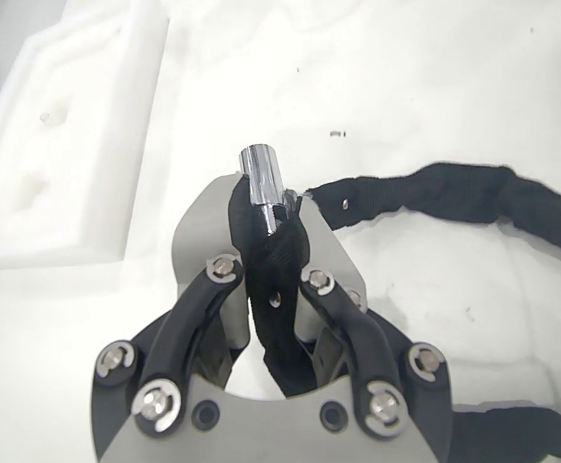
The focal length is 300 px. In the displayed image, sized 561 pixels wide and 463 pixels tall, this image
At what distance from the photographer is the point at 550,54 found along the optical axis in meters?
0.185

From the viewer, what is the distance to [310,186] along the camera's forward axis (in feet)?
0.706

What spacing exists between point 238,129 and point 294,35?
0.107 metres

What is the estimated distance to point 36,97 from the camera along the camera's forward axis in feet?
1.029

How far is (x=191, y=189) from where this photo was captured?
0.248m

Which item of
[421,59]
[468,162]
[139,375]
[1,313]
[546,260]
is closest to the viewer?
[139,375]

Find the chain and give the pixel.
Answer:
(546, 225)

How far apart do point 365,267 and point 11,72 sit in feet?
1.529

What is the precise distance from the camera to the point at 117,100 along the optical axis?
25.6cm

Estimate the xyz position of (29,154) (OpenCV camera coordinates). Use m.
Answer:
(-0.259, -0.078, 0.285)

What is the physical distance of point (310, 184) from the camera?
0.706 feet

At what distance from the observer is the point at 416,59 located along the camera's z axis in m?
0.215

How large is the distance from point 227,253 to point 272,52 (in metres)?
0.245

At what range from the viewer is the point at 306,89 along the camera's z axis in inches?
9.42

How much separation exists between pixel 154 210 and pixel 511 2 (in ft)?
1.078

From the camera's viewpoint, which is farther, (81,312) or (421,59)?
(81,312)

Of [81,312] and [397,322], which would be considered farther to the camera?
[81,312]

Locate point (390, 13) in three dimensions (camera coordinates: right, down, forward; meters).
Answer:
(0.094, -0.184, 0.234)
